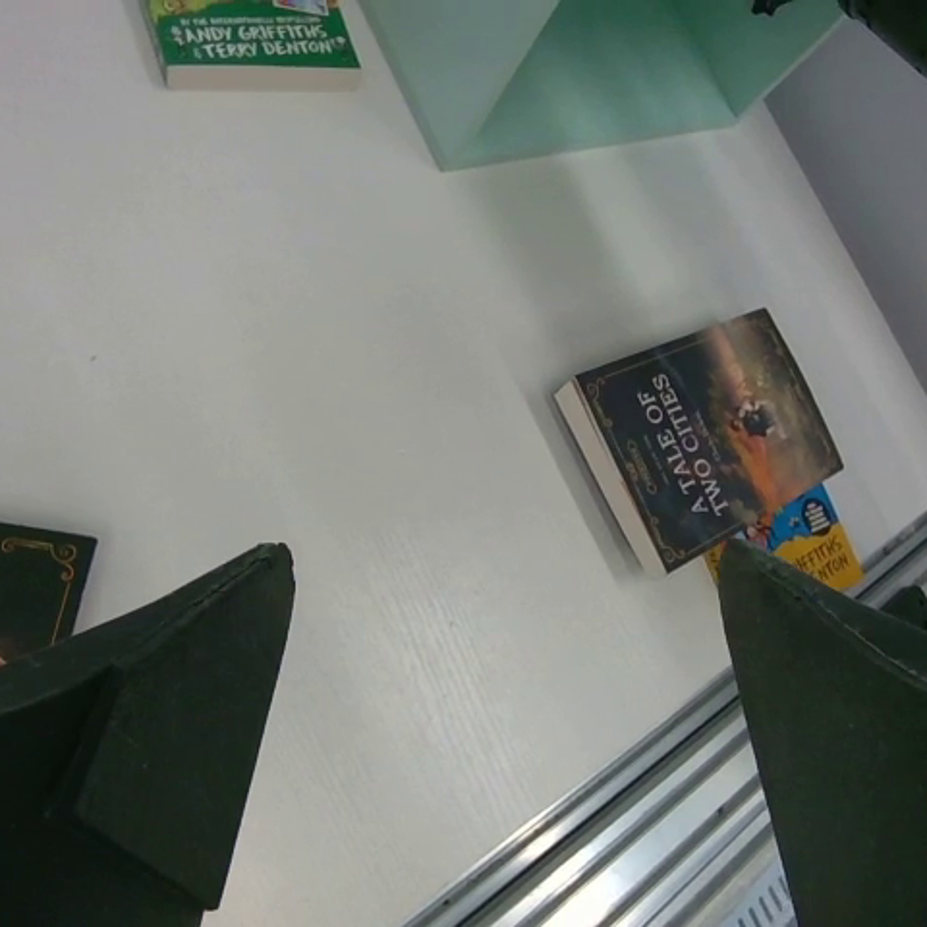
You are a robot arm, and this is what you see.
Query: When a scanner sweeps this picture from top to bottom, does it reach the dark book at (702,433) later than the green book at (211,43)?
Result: yes
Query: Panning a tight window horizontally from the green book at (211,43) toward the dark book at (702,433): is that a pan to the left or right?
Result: right
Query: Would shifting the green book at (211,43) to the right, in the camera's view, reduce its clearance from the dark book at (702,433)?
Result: yes
